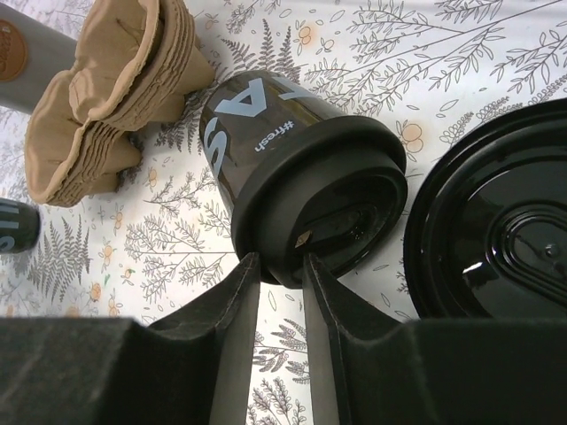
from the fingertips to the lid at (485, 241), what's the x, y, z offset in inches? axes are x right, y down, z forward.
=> [2.8, -0.4, -1.2]
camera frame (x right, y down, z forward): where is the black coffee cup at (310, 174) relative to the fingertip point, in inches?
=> [0.4, -1.4, -0.9]
